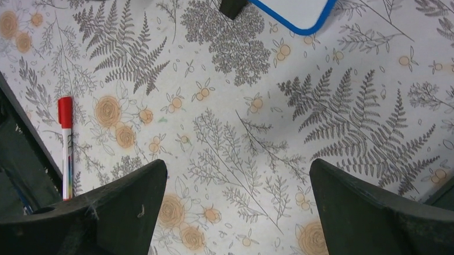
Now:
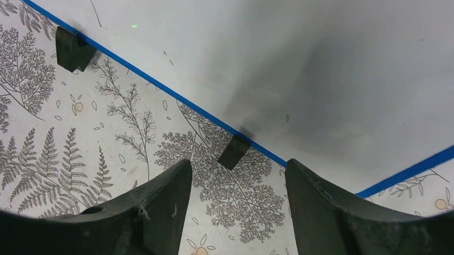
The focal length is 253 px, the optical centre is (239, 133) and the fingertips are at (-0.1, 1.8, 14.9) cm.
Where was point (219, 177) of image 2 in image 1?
[224, 34]
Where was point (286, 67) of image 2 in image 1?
out of view
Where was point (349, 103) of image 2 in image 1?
out of view
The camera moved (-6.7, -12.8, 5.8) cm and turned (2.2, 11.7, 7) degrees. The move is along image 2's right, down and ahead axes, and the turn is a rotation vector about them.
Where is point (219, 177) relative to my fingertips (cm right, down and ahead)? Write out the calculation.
Match in image 1: (224, 34)
Lens distortion: small
Corrected for the turn = (224, 34) rotated by (-2.2, -11.7, -7) degrees = (160, 47)
Parallax in y = 47 - 177 = -130 px
Pixels from centre = 47 - 133 = -86 px
Depth = (focal length * move down - pixels from centre * move ahead) / parallax = (253 * (-12.8) - (-86) * 5.8) / (-130) = (-3238.4 - (-498.8)) / (-130) = -2739.6 / (-130) = 21.1 cm
Right of the camera = (x - centre x) * depth / focal length = (219 - 239) * 21.1 / 253 = -1.7 cm
Down from the camera = (y - centre y) * depth / focal length = (177 - 133) * 21.1 / 253 = 3.7 cm
Offset = (right, down, depth) - fingertips = (-1.7, 3.7, 21.1) - (-0.1, 1.8, 14.9) = (-1.6, 1.9, 6.2) cm
Between the fingers? no
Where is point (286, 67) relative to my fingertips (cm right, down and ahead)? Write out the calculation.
Match in image 1: out of view, so can't triangulate
Depth ~ 14.0 cm
Right of the camera = (x - centre x) * depth / focal length = (286 - 239) * 14.0 / 253 = 2.6 cm
Down from the camera = (y - centre y) * depth / focal length = (67 - 133) * 14.0 / 253 = -3.7 cm
Offset = (right, down, depth) - fingertips = (2.6, -3.7, 14.0) - (-0.1, 1.8, 14.9) = (2.7, -5.5, -0.9) cm
Between the fingers? no
